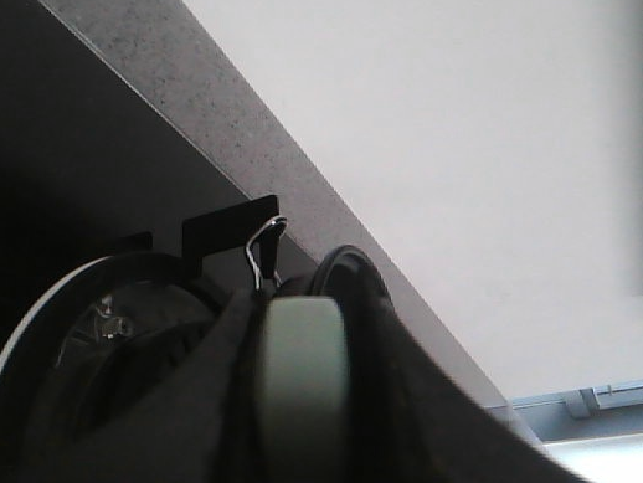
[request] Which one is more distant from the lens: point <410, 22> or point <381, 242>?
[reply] point <381, 242>
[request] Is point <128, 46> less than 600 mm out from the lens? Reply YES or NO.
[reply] YES
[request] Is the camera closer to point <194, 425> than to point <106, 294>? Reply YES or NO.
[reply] YES
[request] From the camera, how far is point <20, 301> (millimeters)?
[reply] 216 mm
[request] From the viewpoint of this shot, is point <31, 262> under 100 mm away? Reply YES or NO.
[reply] NO
